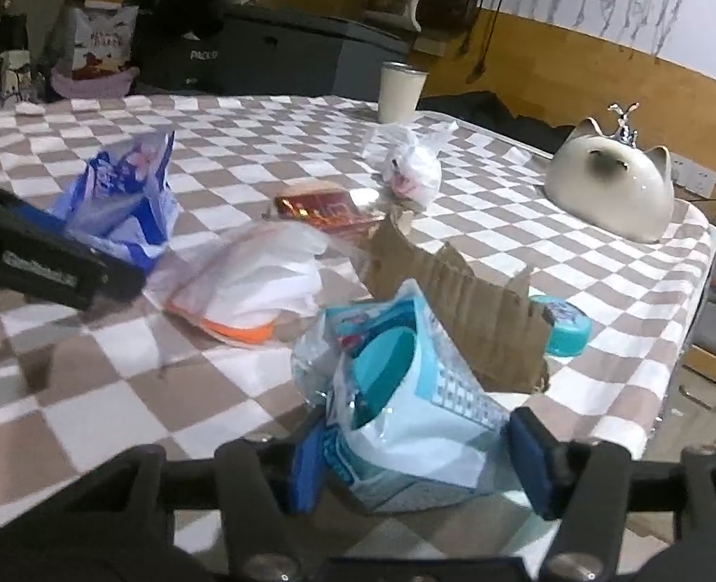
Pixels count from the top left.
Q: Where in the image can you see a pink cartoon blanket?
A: No pink cartoon blanket in view, so I can't say.
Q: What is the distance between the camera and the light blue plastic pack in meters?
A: 0.112 m
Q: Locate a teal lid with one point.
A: (567,331)
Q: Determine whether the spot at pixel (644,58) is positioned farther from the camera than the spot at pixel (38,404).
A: yep
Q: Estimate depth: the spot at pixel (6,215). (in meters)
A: 0.141 m
